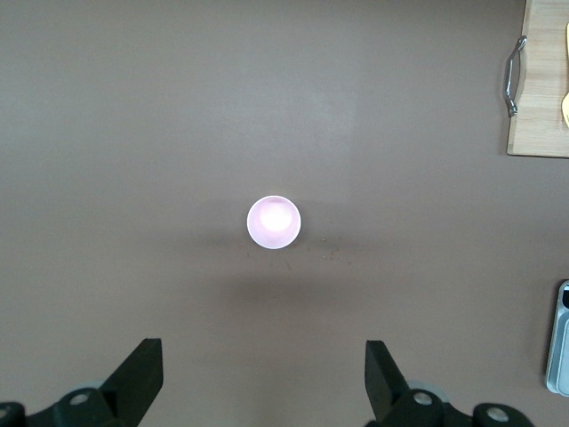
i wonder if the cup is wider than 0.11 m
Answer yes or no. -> no
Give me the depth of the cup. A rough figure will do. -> 0.55 m
